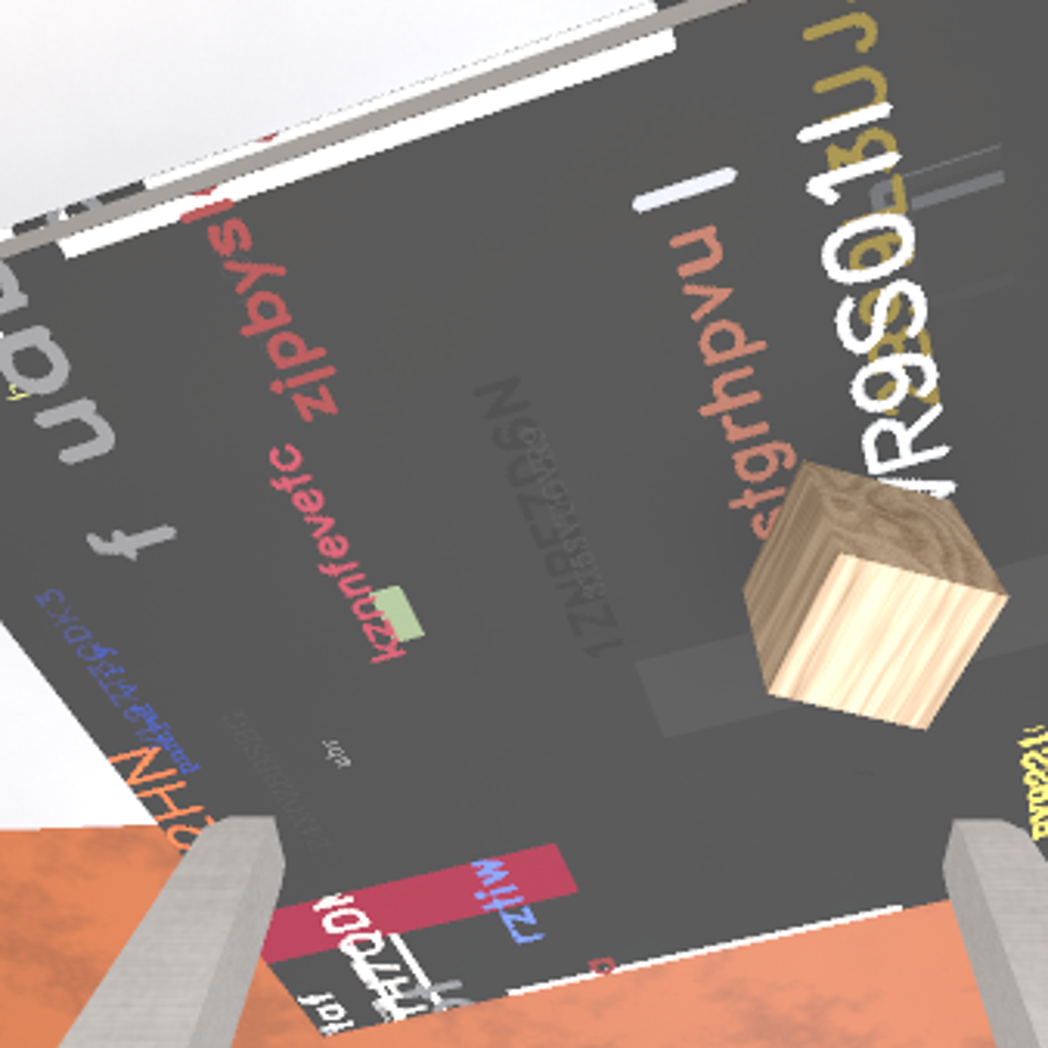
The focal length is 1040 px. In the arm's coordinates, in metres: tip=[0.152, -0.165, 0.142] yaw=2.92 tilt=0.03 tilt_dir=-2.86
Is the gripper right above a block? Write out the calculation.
Block: pixel (869, 596)
Going straight down, the gripper lands at: (598, 473)
Gap right in the image ~ 0.034 m
Gap up in the image ~ -0.006 m
Image right, in the arm's axes = (cos(yaw), sin(yaw)) = (cos(2.92), sin(2.92)) = (-0.976, 0.220)
Image up, in the arm's axes = (-sin(yaw), cos(yaw)) = (-0.220, -0.976)
Move = gap right * image right + gap up * image up = 0.034 * (-0.976, 0.220) + (-0.006) * (-0.220, -0.976) = (-0.032, 0.013) m
Target = tip + move = (0.152, -0.165) + (-0.032, 0.013) = (0.120, -0.152) m
Length of the move = sqrt((-0.032)**2 + 0.013**2) = 0.035 m
Lined up (within 0.02 m)? 0.035 >= 0.02, so no
